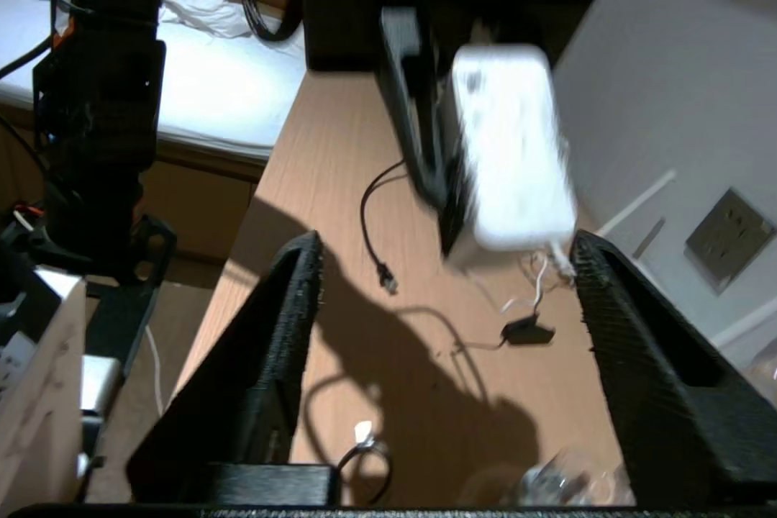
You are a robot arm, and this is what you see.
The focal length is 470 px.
**Let's figure out how wide the grey wall socket is. Measure in m.**
approximately 0.104m

**Check which of the black clip and the adapter is farther from the camera.**
the black clip

**I'd like the distance from the camera to the grey wall socket. Measure in m.**
approximately 0.603m

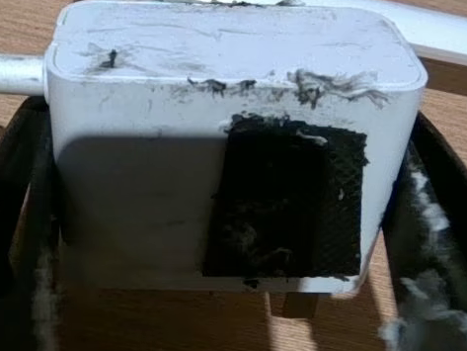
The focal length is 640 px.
**Let's figure out how wide the adapter is. Measure in m.**
approximately 0.056m

**I'd like the distance from the camera to the adapter. Measure in m.**
approximately 0.099m

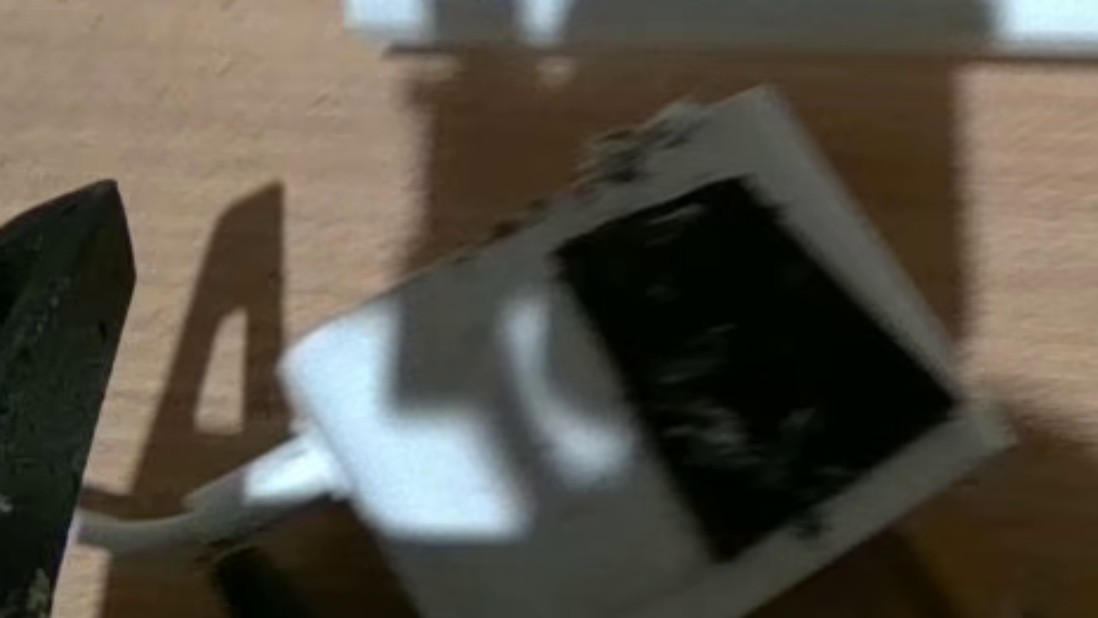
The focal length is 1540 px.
**Let's figure out how wide the small white cube-shaped adapter is. Measure in m.**
approximately 0.055m

**I'd like the distance from the camera to the small white cube-shaped adapter. Measure in m.**
approximately 0.139m

